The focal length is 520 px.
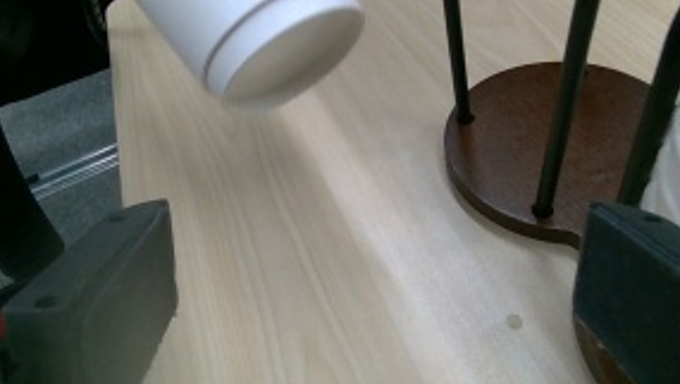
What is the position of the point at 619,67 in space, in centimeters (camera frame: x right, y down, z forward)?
(14.9, -6.6, 27.8)

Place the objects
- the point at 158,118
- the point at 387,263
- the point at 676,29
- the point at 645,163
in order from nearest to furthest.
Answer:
the point at 676,29 < the point at 645,163 < the point at 387,263 < the point at 158,118

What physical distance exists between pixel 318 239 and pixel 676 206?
0.151 meters

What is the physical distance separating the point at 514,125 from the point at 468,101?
25 mm

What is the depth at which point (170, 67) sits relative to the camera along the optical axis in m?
0.366

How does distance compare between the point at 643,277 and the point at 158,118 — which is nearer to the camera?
the point at 643,277

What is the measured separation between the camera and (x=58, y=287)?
66 millimetres

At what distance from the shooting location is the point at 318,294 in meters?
0.228

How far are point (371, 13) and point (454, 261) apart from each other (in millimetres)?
205

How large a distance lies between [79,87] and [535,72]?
1568 millimetres

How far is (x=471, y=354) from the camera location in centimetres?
19.9

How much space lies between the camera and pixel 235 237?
25.8 centimetres

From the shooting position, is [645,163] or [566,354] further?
[566,354]

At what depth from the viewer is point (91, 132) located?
1.387m

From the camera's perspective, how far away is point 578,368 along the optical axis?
18.8cm

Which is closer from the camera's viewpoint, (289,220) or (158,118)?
(289,220)

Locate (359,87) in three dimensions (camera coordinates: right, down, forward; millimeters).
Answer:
(11, -63, 311)

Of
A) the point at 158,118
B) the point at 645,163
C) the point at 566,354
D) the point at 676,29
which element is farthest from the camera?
the point at 158,118

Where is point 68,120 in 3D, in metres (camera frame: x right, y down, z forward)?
(-0.772, -0.204, 1.450)

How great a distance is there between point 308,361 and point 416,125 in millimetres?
138

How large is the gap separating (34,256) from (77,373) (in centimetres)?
50.3

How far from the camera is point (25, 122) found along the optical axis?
4.887 feet

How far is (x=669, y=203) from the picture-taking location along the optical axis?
0.133 meters
